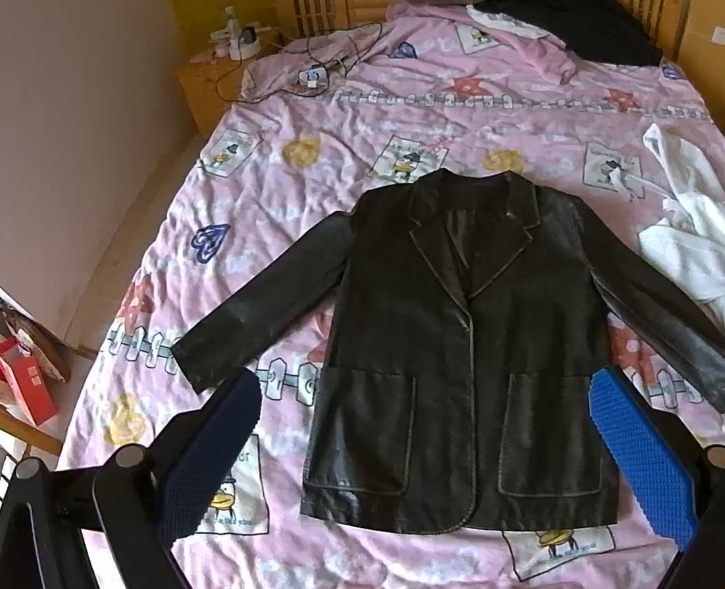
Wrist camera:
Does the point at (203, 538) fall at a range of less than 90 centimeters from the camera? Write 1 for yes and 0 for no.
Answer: 1
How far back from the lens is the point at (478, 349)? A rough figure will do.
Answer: ~71 centimeters
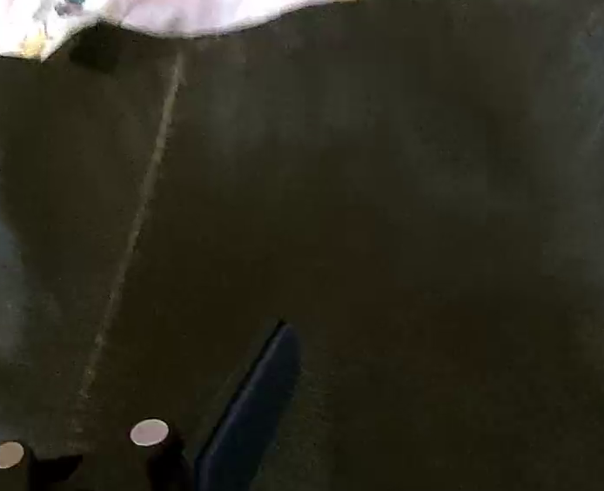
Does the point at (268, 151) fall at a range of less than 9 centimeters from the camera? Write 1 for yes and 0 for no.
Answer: 0
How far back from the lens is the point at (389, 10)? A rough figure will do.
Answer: ~21 centimeters
